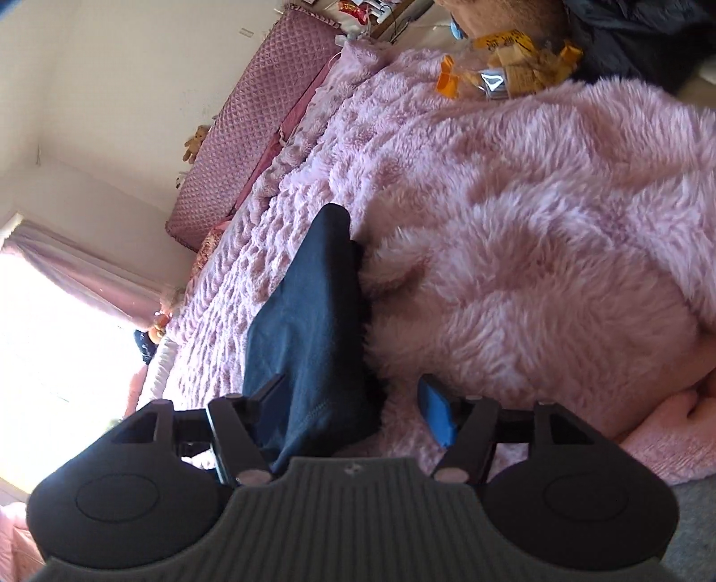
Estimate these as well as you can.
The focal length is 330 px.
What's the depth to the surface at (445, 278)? 17.0 centimeters
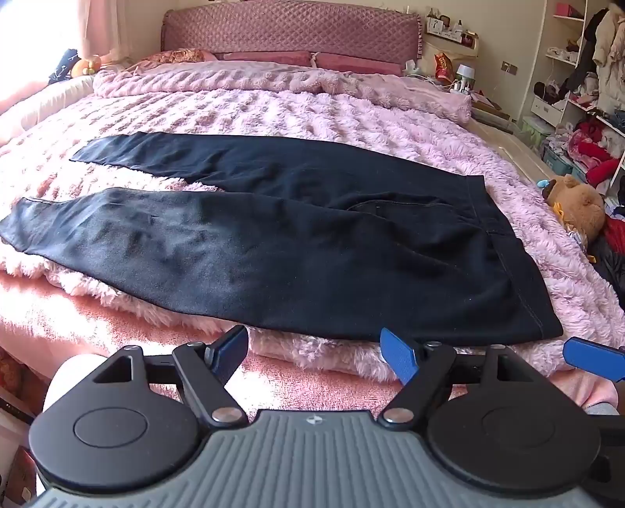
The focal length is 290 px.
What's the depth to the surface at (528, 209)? 43.5 centimeters
